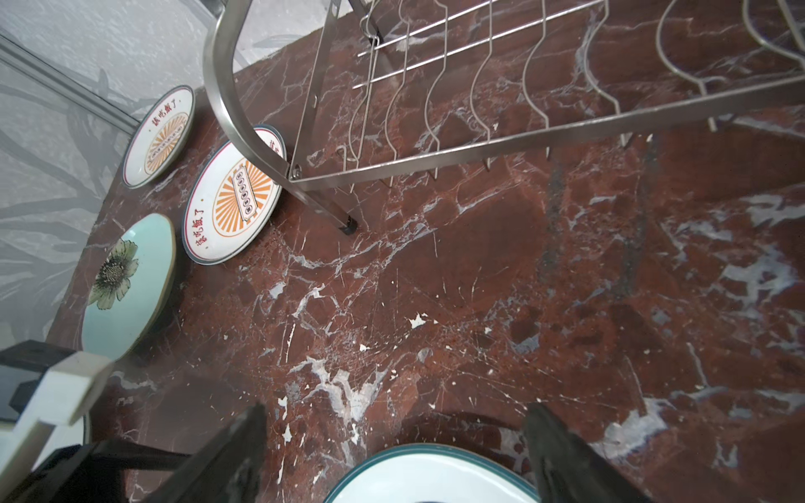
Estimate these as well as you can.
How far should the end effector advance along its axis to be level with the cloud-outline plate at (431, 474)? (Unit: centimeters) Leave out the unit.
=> 3
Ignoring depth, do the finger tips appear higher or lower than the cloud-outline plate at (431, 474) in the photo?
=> higher
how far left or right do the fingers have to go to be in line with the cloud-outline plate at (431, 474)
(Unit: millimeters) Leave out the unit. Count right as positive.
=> 22
